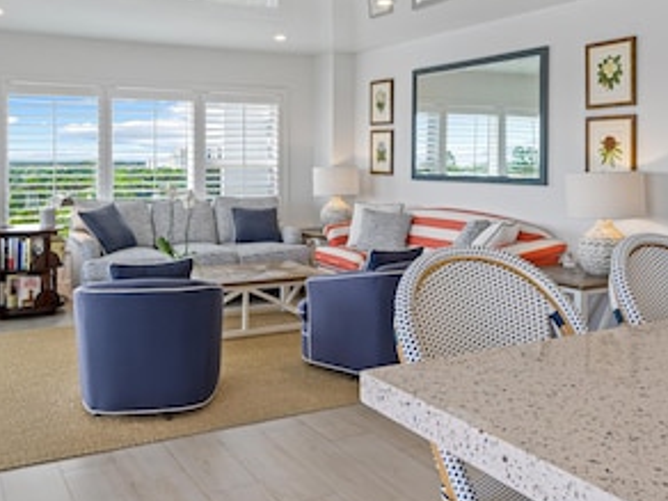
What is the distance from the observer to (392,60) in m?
7.32

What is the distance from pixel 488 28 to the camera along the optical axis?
610cm

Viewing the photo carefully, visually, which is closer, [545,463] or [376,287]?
[545,463]

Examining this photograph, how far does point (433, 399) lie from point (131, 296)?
2.85 metres

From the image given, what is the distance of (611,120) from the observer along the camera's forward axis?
200 inches

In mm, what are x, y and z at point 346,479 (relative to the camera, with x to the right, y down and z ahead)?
(48, 886, 3001)

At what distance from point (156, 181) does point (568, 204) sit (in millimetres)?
4318

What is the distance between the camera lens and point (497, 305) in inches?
56.0

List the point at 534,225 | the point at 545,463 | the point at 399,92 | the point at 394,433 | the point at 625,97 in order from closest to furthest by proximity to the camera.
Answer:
the point at 545,463
the point at 394,433
the point at 625,97
the point at 534,225
the point at 399,92

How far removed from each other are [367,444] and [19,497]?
1.42 m

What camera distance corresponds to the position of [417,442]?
3.39m

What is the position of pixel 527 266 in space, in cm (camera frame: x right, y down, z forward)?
(38, 3, 146)

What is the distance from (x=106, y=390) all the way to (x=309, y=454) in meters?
1.09

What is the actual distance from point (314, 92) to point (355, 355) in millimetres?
4664

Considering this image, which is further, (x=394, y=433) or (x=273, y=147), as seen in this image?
(x=273, y=147)

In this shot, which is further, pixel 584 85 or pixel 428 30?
pixel 428 30

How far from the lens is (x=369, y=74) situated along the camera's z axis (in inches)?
303

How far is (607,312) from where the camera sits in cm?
408

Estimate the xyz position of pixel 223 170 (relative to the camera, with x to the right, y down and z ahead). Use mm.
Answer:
(-1197, -879, 7872)

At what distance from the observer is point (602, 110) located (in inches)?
203

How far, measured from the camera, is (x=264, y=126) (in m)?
8.07

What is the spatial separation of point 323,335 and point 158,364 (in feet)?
3.53

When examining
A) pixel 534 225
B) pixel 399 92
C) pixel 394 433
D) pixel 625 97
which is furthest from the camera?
pixel 399 92
